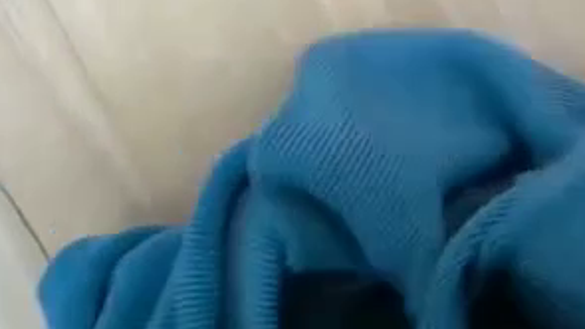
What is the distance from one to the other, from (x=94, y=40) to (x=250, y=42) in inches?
0.79

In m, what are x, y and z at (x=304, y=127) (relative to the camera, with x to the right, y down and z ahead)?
(0.002, -0.004, 0.076)

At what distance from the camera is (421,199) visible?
7.6 centimetres

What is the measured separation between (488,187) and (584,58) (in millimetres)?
24

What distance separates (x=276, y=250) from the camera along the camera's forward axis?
3.03 inches

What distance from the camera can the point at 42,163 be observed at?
91 millimetres

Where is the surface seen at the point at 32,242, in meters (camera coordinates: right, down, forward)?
(-0.035, 0.011, 0.093)

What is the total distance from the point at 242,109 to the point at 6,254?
0.127 feet

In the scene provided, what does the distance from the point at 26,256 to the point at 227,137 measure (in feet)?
0.107

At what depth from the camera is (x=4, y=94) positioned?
0.089 metres

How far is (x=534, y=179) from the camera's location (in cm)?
7.3

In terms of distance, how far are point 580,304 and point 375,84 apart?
0.122ft

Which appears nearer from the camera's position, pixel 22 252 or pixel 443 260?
pixel 443 260

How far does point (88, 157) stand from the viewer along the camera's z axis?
0.090 m

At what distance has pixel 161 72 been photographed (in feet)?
0.288

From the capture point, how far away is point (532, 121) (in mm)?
76

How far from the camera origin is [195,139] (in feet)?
0.293

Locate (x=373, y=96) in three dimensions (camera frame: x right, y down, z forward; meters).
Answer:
(0.010, -0.008, 0.077)
